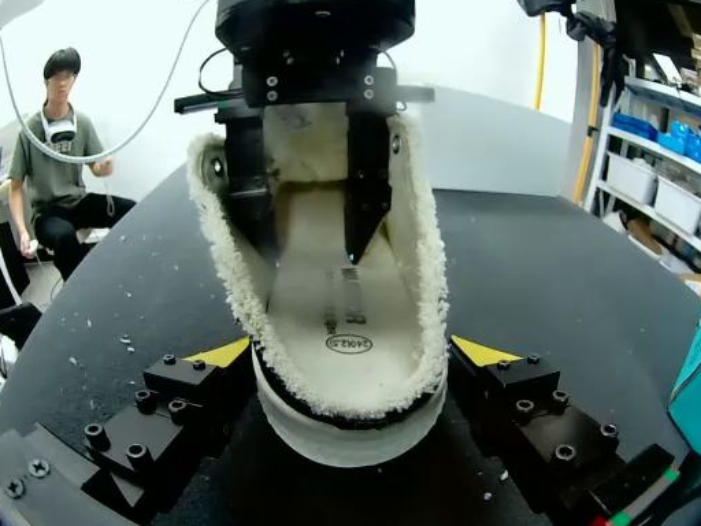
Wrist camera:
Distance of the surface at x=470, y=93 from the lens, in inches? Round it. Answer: 12 inches
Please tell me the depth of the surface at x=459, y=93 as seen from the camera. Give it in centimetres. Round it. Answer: 31 centimetres
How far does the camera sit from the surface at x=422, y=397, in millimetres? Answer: 84 millimetres
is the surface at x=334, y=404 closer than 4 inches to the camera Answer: yes
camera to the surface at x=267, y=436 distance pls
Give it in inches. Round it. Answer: 4 inches
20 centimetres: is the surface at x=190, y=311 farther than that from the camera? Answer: no
